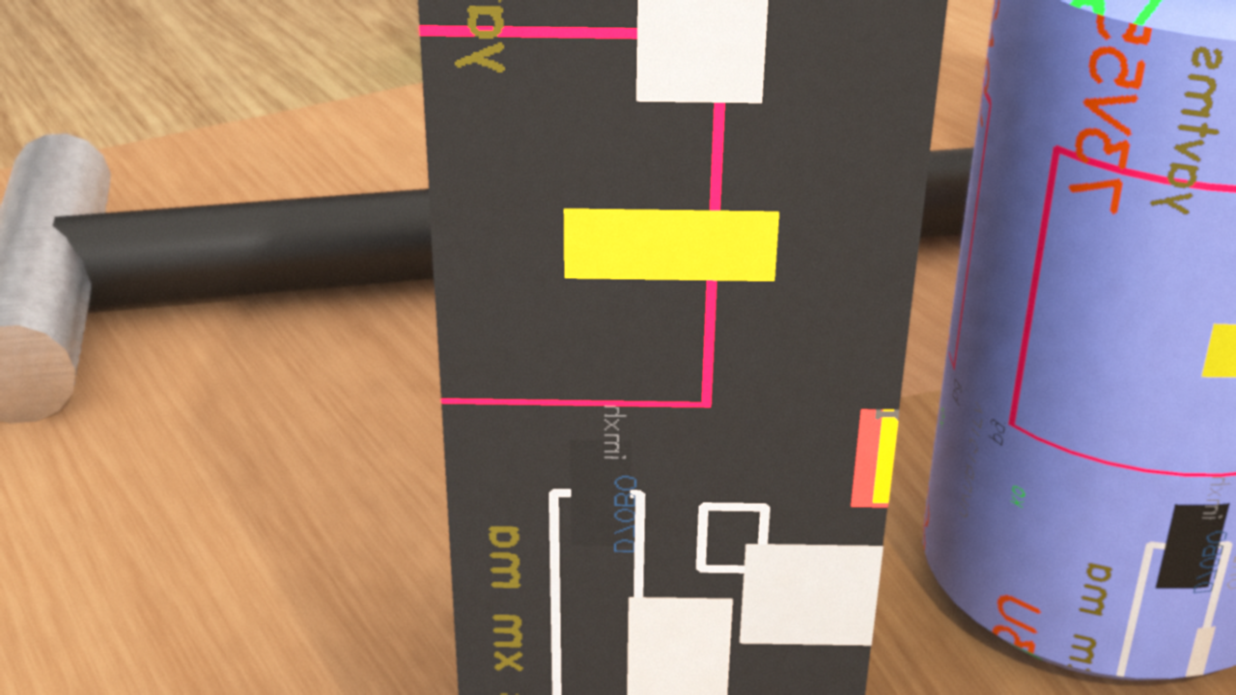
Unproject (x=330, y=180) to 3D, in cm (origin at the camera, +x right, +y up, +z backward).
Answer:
(-8.9, 5.1, -49.1)

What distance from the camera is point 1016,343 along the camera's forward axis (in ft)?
0.91

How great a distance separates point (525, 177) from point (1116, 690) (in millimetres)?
175

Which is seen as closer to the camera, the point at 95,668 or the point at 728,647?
the point at 728,647

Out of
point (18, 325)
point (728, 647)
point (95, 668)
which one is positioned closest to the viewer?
point (728, 647)

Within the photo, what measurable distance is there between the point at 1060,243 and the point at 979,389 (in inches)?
1.49

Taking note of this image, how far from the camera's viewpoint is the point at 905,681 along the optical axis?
0.30 metres

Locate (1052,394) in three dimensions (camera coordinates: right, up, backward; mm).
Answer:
(75, -8, -275)

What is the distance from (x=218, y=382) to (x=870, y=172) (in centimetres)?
24.2

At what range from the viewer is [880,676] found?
0.30 metres

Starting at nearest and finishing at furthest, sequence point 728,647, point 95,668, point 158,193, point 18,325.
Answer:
point 728,647
point 95,668
point 18,325
point 158,193

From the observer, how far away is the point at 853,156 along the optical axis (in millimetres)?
188

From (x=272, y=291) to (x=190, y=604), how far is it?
0.12 meters

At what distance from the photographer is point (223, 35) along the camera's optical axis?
2.32 metres

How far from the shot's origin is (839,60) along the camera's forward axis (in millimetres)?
182

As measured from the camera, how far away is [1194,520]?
0.28 meters

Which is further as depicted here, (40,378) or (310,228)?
(310,228)

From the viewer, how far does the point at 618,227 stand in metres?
0.19

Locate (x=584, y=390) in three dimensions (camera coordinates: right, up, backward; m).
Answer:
(-0.004, -0.006, -0.205)

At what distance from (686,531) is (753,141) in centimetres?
5.8

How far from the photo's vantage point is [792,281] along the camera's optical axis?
197 millimetres

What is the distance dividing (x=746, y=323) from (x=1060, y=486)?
106 millimetres

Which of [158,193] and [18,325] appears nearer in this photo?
[18,325]
